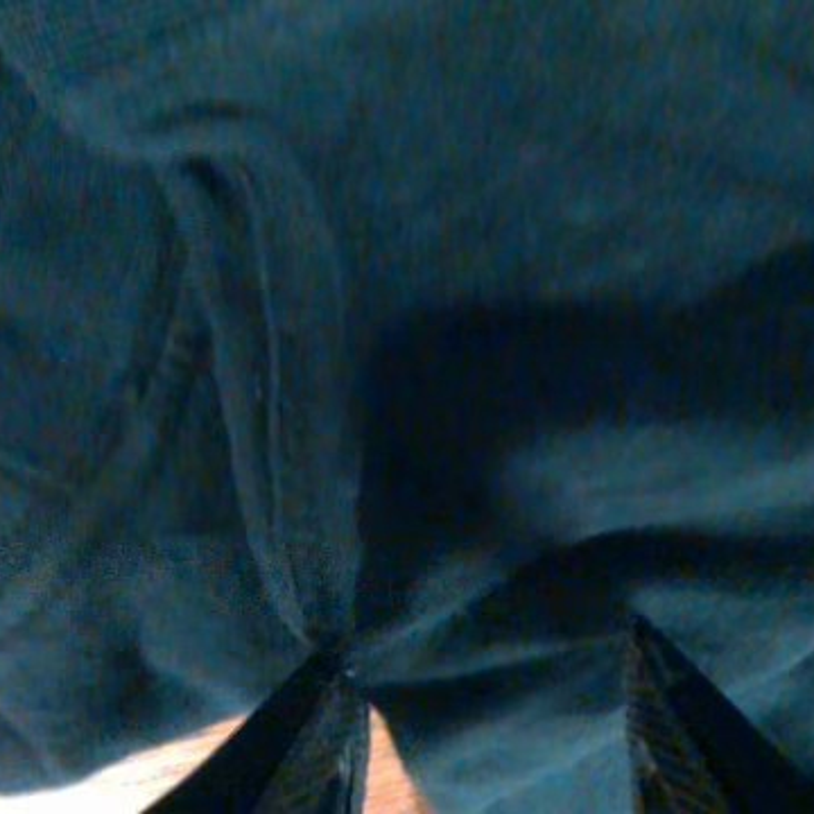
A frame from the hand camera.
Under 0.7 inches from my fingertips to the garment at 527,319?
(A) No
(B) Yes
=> (A)
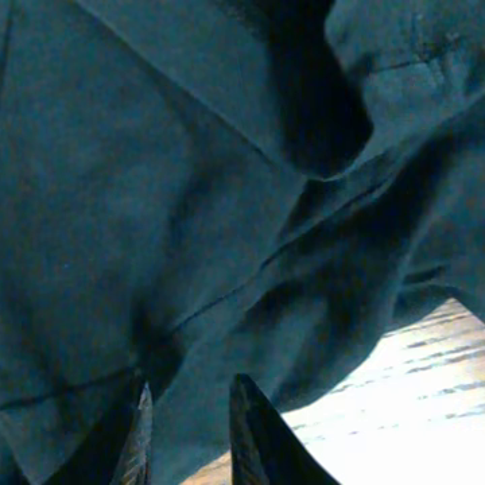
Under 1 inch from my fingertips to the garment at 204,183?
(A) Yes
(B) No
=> (B)
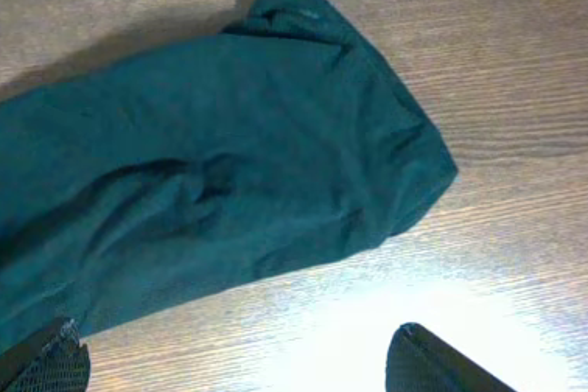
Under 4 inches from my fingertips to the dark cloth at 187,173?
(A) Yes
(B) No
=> (B)
